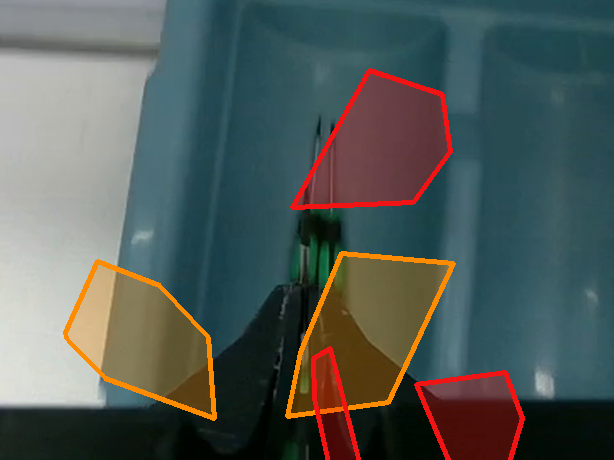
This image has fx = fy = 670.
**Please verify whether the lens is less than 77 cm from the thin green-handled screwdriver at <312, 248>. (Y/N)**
Y

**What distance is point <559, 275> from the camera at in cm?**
The camera is 34.7 cm from point <559, 275>.

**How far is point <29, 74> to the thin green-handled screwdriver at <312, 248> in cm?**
19.2 cm or so.

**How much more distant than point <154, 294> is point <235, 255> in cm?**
Around 6.7 cm, I think.

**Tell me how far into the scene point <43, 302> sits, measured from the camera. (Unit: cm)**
Around 36.1 cm.

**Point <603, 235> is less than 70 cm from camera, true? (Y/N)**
Y

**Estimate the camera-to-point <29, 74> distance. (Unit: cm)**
37.6 cm from the camera.

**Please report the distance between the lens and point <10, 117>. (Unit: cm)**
Somewhere near 37.3 cm.

